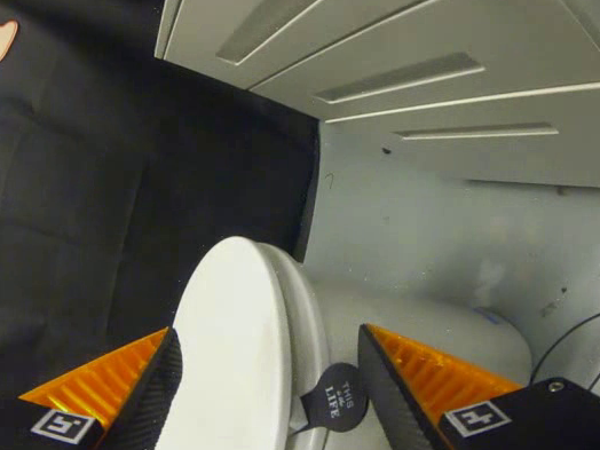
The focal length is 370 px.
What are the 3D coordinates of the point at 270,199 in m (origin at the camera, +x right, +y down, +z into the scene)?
(-0.095, -0.094, 1.226)

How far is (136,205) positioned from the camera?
39.69 inches

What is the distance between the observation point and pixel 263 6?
220 millimetres

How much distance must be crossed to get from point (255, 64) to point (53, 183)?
2.774ft

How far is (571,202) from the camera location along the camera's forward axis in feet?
1.531

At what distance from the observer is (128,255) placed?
0.991 meters

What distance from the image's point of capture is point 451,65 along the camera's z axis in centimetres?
23.3

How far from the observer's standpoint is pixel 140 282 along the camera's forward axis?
100.3 centimetres

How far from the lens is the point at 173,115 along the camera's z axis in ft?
3.516

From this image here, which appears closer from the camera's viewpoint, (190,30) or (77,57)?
(190,30)

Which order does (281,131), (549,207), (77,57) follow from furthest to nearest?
1. (281,131)
2. (77,57)
3. (549,207)

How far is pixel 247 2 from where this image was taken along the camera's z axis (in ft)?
0.714

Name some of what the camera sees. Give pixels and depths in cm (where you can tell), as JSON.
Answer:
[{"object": "black cloth", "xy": [69, 207], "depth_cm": 91.5}, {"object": "grey cabinet", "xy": [389, 12], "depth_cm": 18.6}, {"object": "lid", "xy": [222, 389]}, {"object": "floor", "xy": [494, 241], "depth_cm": 60.4}, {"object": "toilet", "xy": [309, 321], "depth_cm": 25.5}, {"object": "dark round tag", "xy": [336, 396]}]

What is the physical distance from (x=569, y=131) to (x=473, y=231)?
420 mm

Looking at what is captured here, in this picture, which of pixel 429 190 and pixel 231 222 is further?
pixel 231 222

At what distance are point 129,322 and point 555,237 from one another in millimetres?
1050

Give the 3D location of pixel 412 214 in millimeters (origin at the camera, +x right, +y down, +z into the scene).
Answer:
(248, -21, 800)

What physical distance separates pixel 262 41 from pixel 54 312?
1.009 meters
